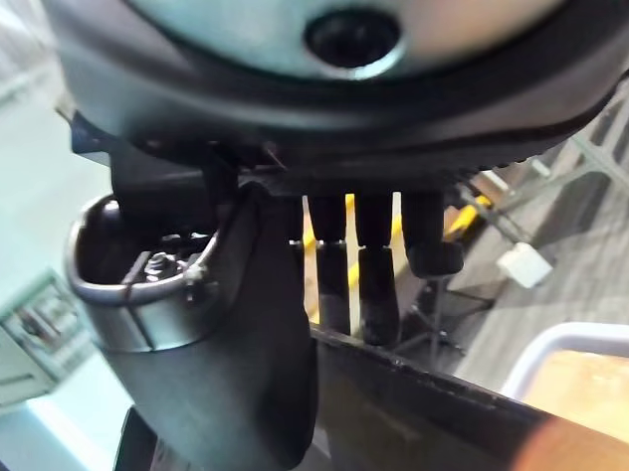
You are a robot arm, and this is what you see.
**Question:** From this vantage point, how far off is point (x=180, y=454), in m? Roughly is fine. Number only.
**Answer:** 0.06

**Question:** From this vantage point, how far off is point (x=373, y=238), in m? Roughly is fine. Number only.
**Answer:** 0.14

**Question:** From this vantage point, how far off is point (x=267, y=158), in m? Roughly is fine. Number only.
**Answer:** 0.07

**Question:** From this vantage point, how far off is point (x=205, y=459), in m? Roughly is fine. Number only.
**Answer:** 0.06

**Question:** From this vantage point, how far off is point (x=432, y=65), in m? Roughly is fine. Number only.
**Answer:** 0.05

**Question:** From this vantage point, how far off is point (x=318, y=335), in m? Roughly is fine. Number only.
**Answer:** 0.09

